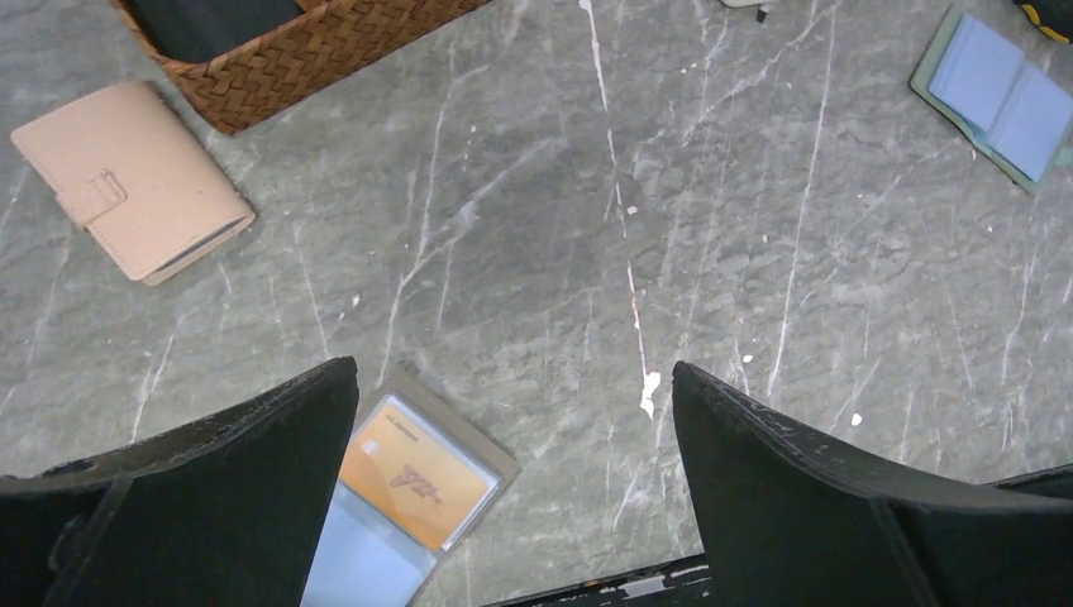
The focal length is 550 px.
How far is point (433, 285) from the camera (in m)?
0.37
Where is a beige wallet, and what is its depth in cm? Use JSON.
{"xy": [132, 177], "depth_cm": 31.3}
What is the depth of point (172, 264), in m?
0.33
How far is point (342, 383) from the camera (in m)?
0.14
